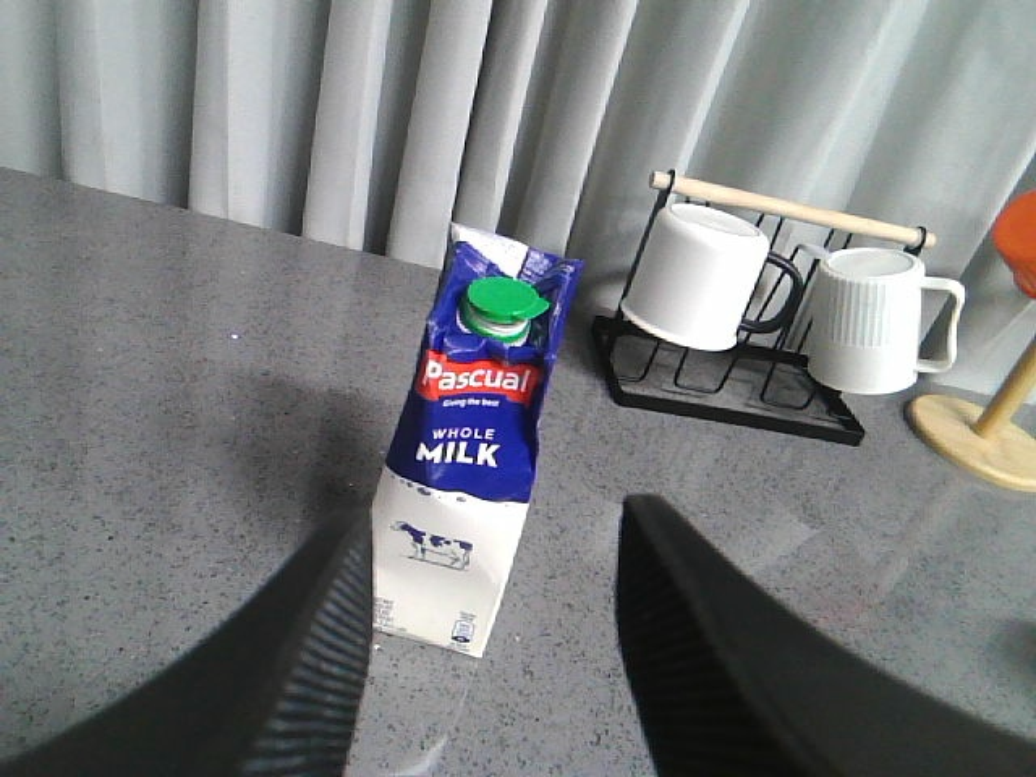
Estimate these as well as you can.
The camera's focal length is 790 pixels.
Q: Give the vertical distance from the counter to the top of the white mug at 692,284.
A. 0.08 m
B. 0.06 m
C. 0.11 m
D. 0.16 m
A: D.
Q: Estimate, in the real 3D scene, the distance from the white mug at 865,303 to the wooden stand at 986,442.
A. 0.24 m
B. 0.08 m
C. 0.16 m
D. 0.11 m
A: A.
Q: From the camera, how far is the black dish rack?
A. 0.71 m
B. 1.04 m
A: A.
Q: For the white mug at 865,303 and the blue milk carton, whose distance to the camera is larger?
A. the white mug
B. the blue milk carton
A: A.
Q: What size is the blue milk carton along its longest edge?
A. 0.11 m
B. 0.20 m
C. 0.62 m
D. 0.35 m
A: B.
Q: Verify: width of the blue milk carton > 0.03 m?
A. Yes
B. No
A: A.
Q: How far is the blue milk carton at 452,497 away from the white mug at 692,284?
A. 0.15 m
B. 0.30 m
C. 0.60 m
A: B.
